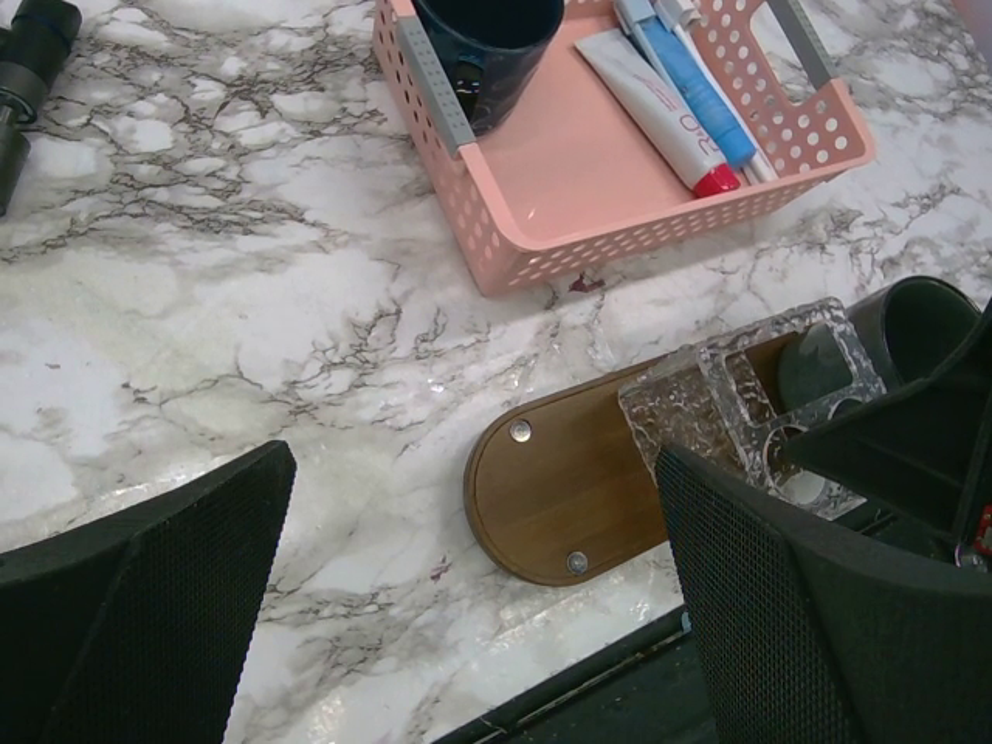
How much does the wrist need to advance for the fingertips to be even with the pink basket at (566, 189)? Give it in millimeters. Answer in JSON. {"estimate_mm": 288}
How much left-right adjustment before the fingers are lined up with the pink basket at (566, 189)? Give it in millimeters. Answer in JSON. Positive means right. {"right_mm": 52}
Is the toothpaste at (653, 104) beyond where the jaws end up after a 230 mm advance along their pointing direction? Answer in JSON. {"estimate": true}
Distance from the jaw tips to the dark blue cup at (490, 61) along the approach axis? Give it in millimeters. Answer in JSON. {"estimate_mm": 263}
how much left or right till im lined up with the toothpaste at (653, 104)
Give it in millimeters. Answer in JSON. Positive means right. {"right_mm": 117}
